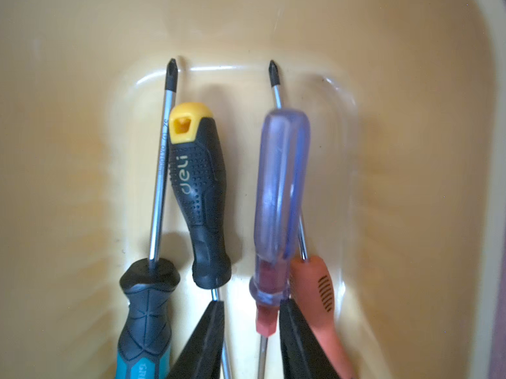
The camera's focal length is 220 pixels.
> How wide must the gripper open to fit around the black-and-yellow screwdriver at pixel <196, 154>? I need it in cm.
2.1 centimetres.
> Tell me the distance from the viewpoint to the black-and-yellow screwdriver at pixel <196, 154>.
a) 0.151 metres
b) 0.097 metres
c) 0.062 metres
b
